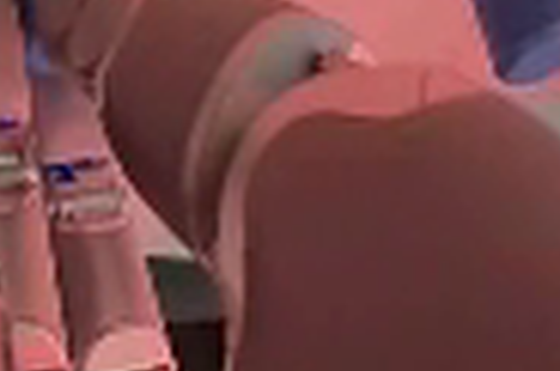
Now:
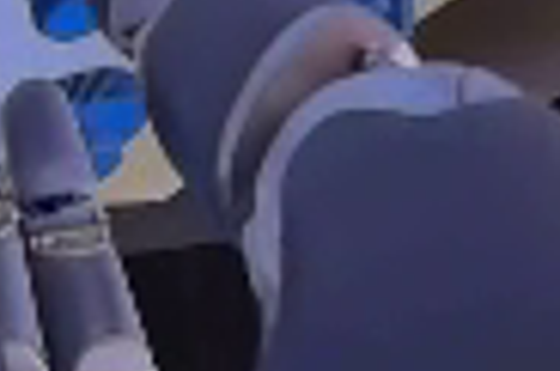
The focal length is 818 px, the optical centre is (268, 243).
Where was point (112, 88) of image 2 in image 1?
hidden
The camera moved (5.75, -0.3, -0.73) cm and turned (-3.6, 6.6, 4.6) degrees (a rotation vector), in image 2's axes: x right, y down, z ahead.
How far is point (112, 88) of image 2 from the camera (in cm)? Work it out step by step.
Same point in image 1: hidden, so can't triangulate
Estimated depth: about 27.6 cm
